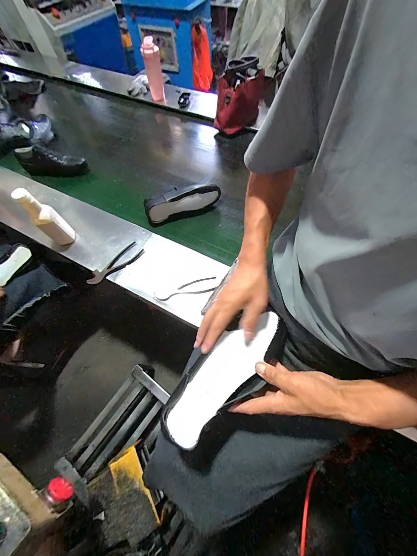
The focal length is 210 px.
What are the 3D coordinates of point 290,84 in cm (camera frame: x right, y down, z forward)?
(9.6, -22.6, 24.3)

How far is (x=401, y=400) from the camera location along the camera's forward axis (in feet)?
0.93

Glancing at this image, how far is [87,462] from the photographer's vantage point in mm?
841

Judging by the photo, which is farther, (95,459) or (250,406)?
(95,459)

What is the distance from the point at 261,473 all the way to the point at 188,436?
0.16 m

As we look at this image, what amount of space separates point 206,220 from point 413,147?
69.6 centimetres

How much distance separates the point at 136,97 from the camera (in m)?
1.25

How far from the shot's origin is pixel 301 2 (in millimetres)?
985

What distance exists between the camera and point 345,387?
1.013ft

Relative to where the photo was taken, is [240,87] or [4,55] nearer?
[240,87]

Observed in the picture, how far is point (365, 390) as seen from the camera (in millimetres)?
302

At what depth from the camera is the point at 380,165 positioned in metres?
0.18

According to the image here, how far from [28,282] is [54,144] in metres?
0.77

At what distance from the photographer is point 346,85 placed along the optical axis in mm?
188

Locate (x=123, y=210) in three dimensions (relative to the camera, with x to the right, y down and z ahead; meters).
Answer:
(-0.359, -0.284, 0.883)

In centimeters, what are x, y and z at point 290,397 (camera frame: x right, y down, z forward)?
(12.2, 17.8, 31.0)

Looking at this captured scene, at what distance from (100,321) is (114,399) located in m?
0.44

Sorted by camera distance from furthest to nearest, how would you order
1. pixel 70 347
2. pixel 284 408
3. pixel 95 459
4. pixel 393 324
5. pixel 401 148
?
1. pixel 70 347
2. pixel 95 459
3. pixel 284 408
4. pixel 393 324
5. pixel 401 148

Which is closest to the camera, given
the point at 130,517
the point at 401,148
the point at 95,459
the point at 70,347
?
the point at 401,148

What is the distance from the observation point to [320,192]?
0.867ft

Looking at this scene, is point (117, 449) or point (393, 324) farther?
point (117, 449)

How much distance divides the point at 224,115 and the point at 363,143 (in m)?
1.00
